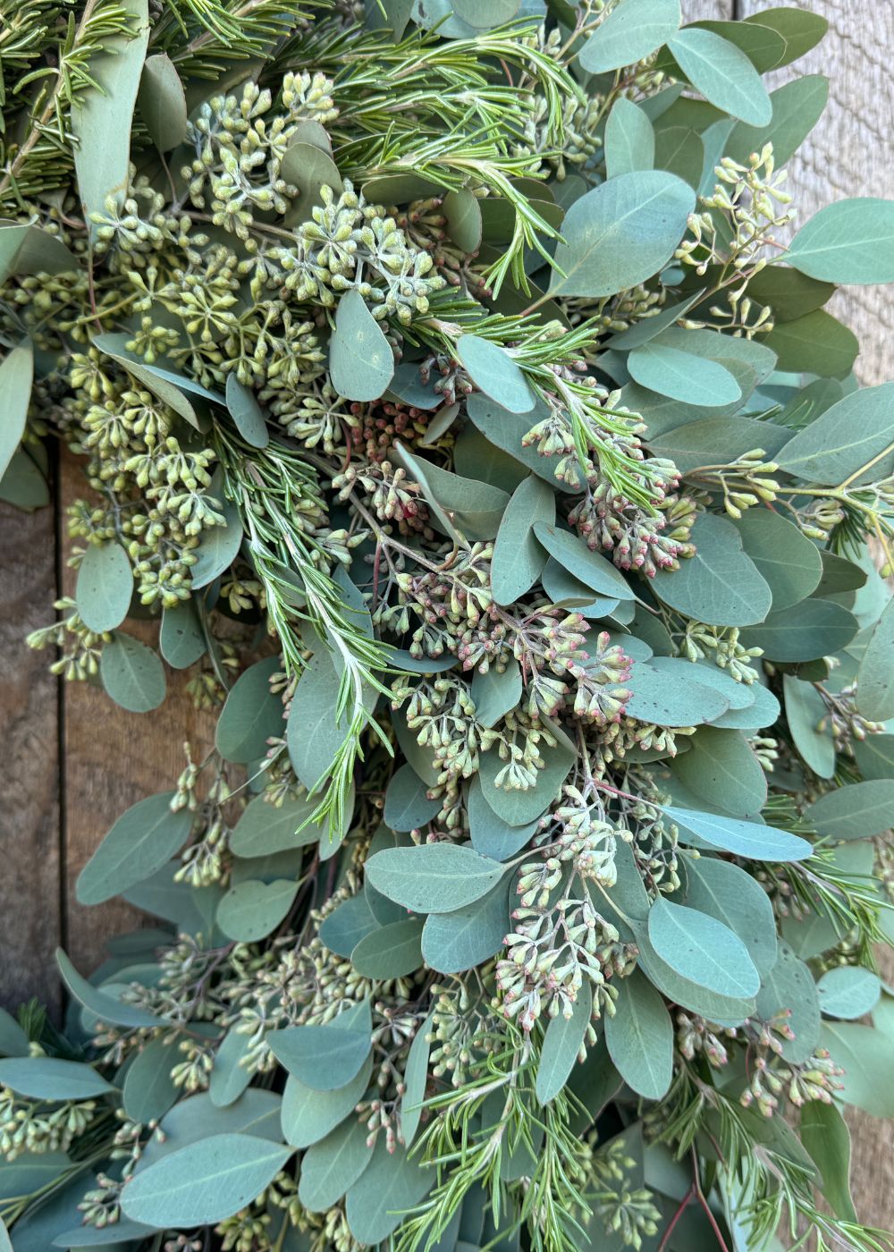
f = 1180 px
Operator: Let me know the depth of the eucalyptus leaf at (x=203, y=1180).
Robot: Estimated at 41.8 cm.
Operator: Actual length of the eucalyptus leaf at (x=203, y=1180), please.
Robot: It measures roughly 6.3 cm.
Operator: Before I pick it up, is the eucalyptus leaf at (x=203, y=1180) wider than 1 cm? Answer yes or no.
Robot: Yes.
